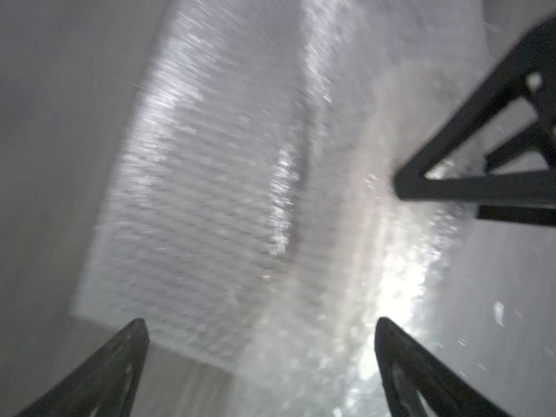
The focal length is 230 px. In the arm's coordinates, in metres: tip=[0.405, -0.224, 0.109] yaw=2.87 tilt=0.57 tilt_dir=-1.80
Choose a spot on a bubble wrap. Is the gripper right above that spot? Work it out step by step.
Bubble wrap: at (260, 245)
Spot straight below the gripper: (257, 282)
Error right in the picture ≈ 0.003 m
Error up in the picture ≈ 0.028 m
Picture right, in the arm's axes = (cos(yaw), sin(yaw)) = (cos(2.87), sin(2.87)) = (-0.963, 0.268)
Picture up, in the arm's axes = (-sin(yaw), cos(yaw)) = (-0.268, -0.963)
Move = error right × picture right + error up × picture up = 0.003 × (-0.963, 0.268) + 0.028 × (-0.268, -0.963) = (-0.010, -0.026) m
Target = tip + move = (0.405, -0.224) + (-0.010, -0.026) = (0.395, -0.250) m
Distance to move = √((-0.010)² + (-0.026)²) = 0.028 m
Lined up (within 0.02 m)? 0.028 ≥ 0.02, so no
